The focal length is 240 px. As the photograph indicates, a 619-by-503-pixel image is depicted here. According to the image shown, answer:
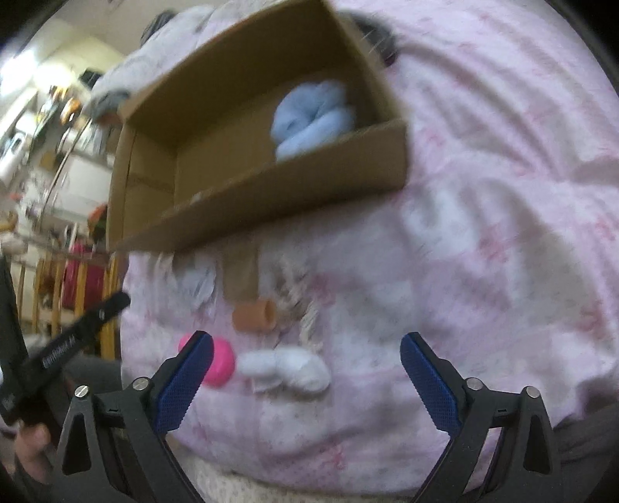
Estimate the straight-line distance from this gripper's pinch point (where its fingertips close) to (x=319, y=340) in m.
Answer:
0.039

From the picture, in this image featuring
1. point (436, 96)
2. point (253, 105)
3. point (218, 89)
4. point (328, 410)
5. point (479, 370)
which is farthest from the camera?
point (253, 105)

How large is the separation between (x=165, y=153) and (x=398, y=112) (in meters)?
0.319

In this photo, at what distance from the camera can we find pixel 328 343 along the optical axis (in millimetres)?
160

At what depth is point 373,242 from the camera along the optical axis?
158 millimetres

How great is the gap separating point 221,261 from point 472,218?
0.212m

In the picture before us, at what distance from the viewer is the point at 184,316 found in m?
0.229

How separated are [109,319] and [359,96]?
30.6cm

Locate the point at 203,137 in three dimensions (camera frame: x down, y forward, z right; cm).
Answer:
(-18.0, 26.7, -14.3)

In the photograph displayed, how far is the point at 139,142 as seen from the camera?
22.4 centimetres

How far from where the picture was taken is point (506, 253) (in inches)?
4.37

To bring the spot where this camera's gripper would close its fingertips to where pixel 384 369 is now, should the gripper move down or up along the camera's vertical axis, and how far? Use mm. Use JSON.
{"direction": "down", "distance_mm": 29}

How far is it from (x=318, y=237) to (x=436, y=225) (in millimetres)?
85

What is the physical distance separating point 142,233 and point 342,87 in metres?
0.213

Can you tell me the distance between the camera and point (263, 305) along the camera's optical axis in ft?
0.556

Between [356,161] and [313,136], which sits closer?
[356,161]

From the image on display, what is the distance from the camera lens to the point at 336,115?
155 mm

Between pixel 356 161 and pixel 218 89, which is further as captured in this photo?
pixel 218 89

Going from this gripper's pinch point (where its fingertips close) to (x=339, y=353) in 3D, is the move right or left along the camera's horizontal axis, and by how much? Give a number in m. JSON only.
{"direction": "right", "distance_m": 0.020}

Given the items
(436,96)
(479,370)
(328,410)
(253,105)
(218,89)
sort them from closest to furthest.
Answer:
(479,370) < (328,410) < (436,96) < (218,89) < (253,105)

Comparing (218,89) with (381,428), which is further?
(218,89)

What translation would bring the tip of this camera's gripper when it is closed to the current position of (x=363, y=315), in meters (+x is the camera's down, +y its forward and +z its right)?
(-0.005, 0.024, 0.036)

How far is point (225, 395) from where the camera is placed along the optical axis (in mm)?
178

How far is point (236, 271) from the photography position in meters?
0.204

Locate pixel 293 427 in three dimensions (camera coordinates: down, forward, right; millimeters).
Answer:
(117, 147, -10)

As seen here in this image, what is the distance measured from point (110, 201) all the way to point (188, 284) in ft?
0.447

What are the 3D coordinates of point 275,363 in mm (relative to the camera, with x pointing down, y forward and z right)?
(64, 151, -22)
